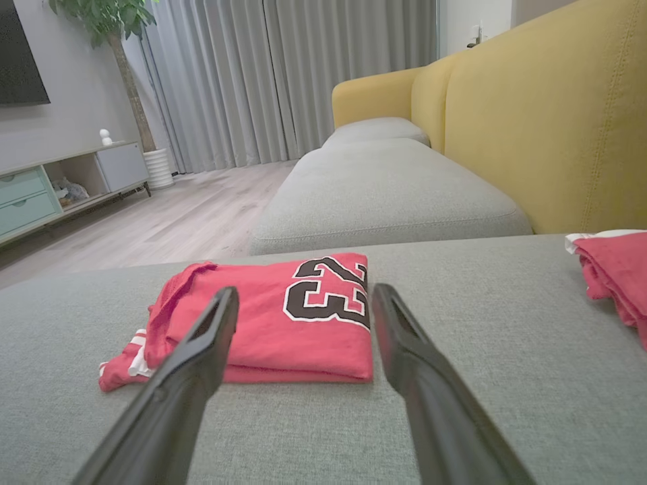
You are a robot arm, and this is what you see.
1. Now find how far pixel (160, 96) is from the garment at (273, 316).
Around 417 cm.
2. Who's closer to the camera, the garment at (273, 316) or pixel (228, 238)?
The garment at (273, 316).
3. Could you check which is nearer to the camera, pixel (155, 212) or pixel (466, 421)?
Pixel (466, 421).
